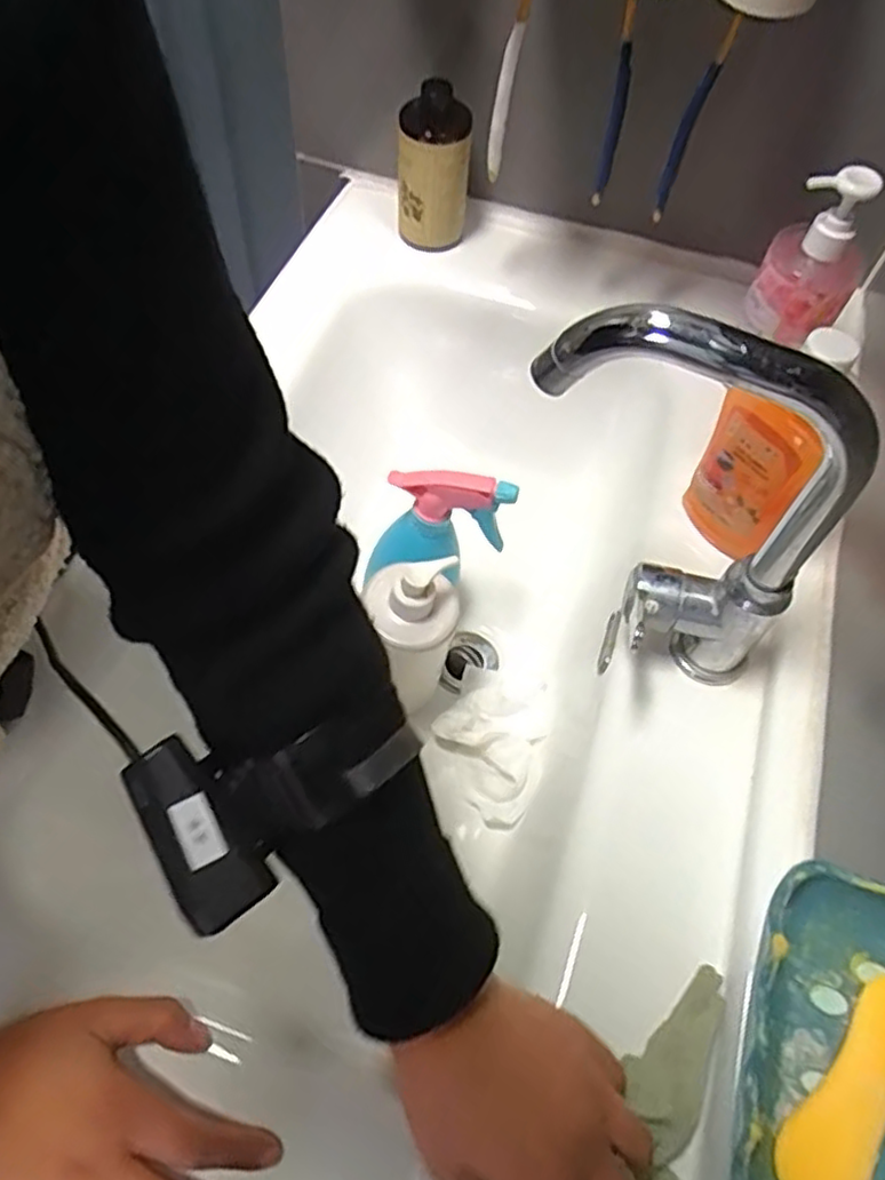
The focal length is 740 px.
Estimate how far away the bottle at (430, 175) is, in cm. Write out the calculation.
Edge pixels: (434, 77), (434, 251)
Actual span ≈ 15.6 cm
Apparent span = 251 - 77 = 174 px
Distance from the camera = focal length * actual span / apparent span = 740 * 15.6 / 174 = 66.3 cm
